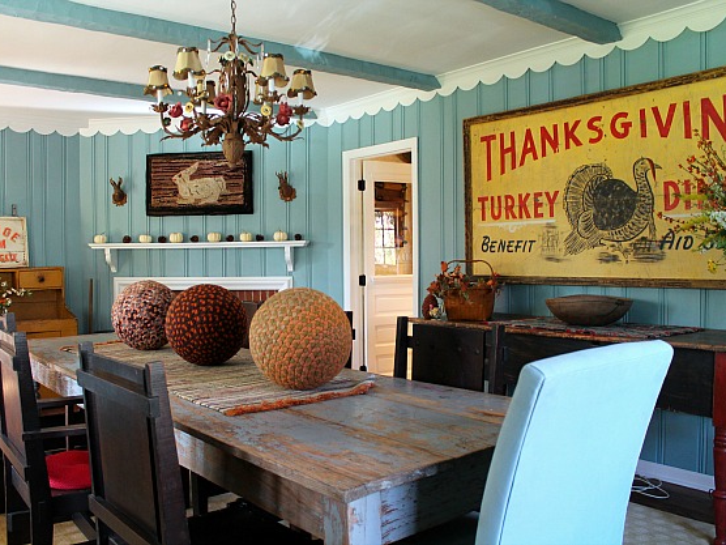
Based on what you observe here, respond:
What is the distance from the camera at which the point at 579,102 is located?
3905mm

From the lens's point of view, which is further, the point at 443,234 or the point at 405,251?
the point at 405,251

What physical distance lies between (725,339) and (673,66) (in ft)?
4.68

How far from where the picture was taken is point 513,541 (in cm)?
124

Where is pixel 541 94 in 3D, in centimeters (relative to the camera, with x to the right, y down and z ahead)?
(103, -103, 413)

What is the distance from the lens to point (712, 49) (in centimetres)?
341

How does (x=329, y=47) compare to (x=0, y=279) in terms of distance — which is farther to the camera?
(x=0, y=279)

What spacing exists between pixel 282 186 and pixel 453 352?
3680mm

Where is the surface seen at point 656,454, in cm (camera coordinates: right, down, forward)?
(149, 92, 364)

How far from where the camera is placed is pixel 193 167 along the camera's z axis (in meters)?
5.97

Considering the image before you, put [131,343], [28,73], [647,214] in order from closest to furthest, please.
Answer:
[131,343]
[647,214]
[28,73]

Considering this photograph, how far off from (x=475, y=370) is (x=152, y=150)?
4547 mm

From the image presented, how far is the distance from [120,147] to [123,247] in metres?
0.87

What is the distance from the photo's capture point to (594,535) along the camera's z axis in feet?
4.75

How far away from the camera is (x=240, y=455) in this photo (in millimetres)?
1410

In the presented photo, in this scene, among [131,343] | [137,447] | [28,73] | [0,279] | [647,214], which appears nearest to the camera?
[137,447]

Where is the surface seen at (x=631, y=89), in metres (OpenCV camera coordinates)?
(1.38, -0.94, 3.68)

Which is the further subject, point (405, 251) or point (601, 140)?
point (405, 251)

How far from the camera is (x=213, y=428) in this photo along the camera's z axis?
5.16 feet

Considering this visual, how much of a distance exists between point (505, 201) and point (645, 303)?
103cm

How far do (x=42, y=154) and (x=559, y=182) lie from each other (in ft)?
14.1

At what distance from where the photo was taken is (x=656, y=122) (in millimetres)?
3589

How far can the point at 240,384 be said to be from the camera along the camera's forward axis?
2.06 m
